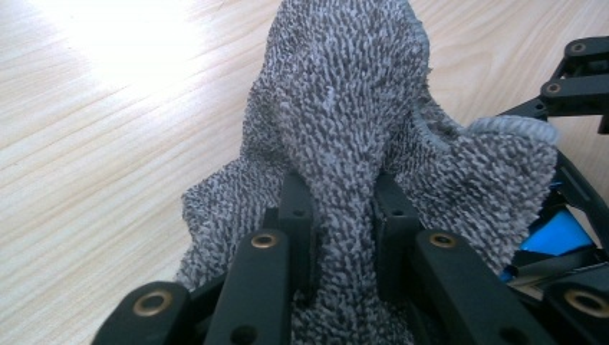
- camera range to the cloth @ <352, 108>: 89 millimetres.
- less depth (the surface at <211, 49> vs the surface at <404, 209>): The surface at <404, 209>.
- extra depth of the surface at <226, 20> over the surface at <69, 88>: 47 millimetres.
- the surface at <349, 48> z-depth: 90 millimetres.
